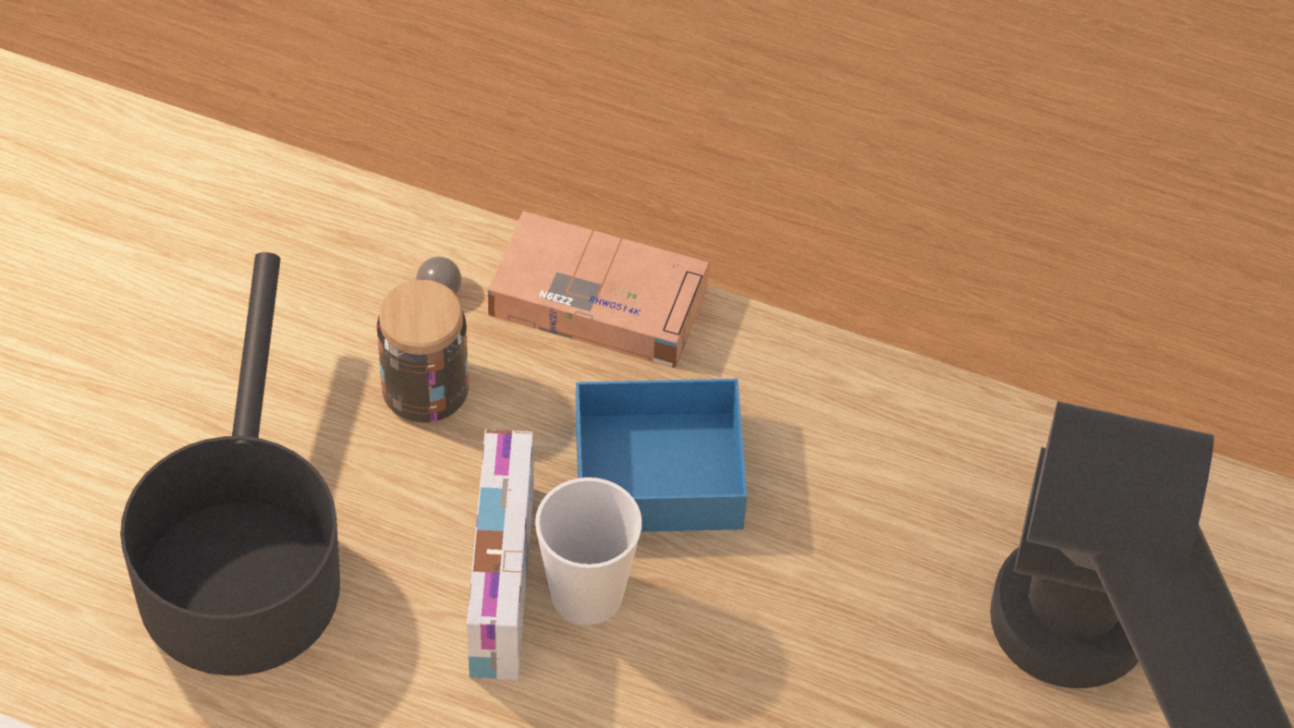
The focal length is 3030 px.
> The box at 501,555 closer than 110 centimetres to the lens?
No.
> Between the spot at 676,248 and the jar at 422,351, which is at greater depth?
The spot at 676,248.
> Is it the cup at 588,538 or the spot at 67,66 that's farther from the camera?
The spot at 67,66.
